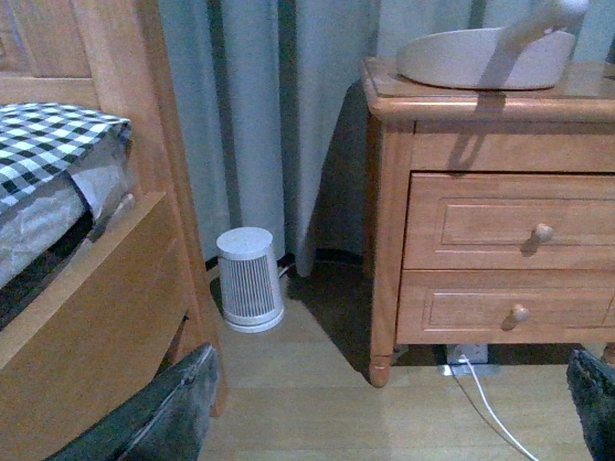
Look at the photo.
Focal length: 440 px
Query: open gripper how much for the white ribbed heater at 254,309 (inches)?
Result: 4.5 in or so.
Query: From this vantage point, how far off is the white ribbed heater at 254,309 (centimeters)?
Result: 89.6 cm, roughly.
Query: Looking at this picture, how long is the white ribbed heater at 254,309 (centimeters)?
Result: It's 21.3 cm long.
